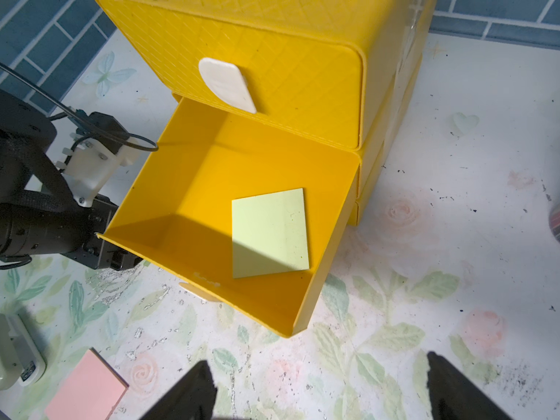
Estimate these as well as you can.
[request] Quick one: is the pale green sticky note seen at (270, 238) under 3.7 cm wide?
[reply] no
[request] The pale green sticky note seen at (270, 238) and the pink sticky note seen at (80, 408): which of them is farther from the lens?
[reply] the pink sticky note
